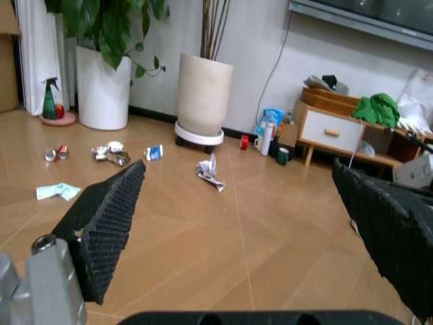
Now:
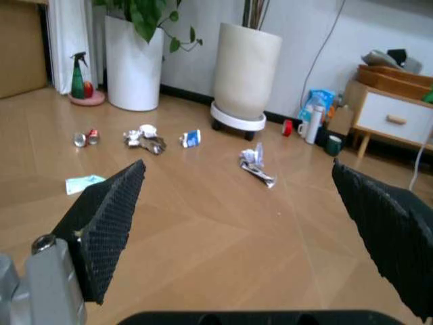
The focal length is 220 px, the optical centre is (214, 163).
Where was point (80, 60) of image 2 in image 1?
[51, 85]
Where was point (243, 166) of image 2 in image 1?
[199, 175]
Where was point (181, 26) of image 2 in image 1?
[146, 55]
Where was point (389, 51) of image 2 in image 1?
[323, 77]
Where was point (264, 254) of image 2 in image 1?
[205, 240]
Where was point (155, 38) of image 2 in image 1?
[122, 66]
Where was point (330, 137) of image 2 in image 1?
[280, 149]
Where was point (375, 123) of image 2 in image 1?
[316, 136]
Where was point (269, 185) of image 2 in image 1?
[219, 189]
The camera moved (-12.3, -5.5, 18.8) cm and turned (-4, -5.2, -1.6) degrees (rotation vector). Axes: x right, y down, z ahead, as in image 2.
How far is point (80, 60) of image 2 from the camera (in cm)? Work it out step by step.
In image 1: (51, 85)
Lens distortion: small, but non-square pixels can throw off triangulation
Estimated depth ≈ 139.1 cm
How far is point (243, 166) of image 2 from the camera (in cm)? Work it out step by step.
In image 1: (199, 175)
Lens distortion: small
With the camera's turn undone = (199, 175) rotated by (4, 5.2, 1.6) degrees = (219, 159)
Parallax in x = 219 - 243 = -24 px
Pixels from centre = 219 - 214 = 5 px
Depth = (focal length * move right - pixels from centre * move ahead) / parallax = (220 * (-12.3) - 5 * 18.8) / (-24) = (-2706 - 94) / (-24) = -2800 / (-24) = 116.7 cm
